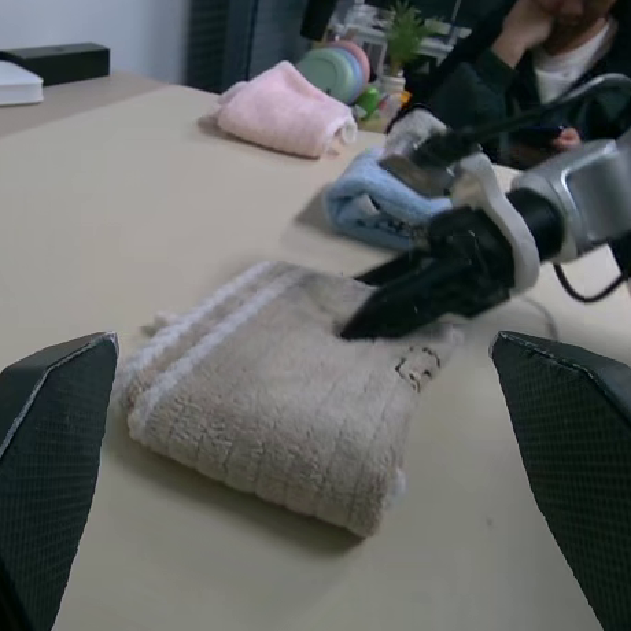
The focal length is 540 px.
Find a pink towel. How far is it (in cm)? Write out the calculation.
Pixel: (275, 110)
Endpoints: (230, 89), (356, 131)
Size in the image = √((356 - 230)² + (131 - 89)²) = 133 px
Actual size ≈ 16.0 cm
Depth = focal length × actual size / size in the image = 540 × 16.0 / 133 = 65.0 cm
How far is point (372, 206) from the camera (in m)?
0.426
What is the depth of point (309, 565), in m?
0.191
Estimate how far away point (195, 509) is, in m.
0.199
